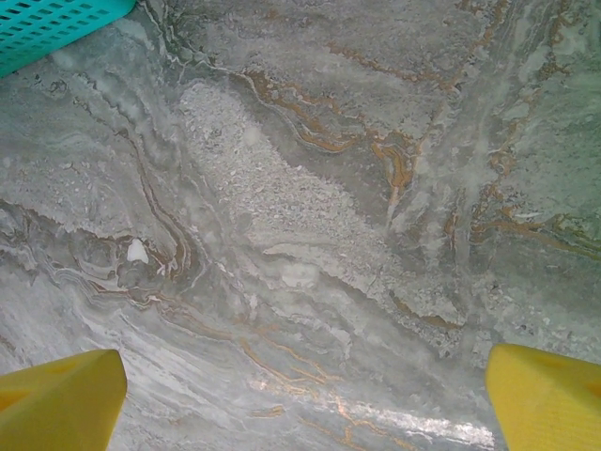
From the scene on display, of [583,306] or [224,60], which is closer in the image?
[583,306]

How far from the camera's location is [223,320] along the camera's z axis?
0.245m

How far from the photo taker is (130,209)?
0.276 m

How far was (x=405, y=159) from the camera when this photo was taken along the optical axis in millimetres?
196

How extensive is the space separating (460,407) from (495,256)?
0.081 m

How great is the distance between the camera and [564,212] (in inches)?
6.61

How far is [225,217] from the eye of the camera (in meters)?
0.242

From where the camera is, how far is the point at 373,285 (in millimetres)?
205

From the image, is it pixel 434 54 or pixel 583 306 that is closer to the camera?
pixel 583 306

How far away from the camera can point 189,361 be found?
0.845 feet

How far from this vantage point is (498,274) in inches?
7.08

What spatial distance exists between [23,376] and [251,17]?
226mm

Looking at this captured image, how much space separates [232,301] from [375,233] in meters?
0.105

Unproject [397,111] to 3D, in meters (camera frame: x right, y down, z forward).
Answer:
(0.052, -0.062, 0.197)

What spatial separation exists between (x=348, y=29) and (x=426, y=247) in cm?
12.9

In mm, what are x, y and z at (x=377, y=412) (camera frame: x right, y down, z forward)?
(42, 106, 206)

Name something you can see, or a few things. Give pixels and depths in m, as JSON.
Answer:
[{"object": "teal basket", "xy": [48, 28], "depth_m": 0.259}]

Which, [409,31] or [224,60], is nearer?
[409,31]
